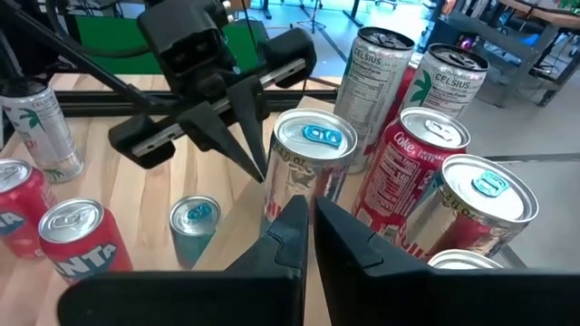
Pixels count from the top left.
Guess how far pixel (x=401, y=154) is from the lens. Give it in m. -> roughly 0.22 m
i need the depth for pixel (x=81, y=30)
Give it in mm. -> roughly 1350 mm
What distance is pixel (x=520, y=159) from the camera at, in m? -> roughly 2.21 m
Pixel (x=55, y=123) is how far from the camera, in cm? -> roughly 41 cm
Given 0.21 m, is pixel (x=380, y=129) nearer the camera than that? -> nope
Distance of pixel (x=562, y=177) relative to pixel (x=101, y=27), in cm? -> roughly 306 cm
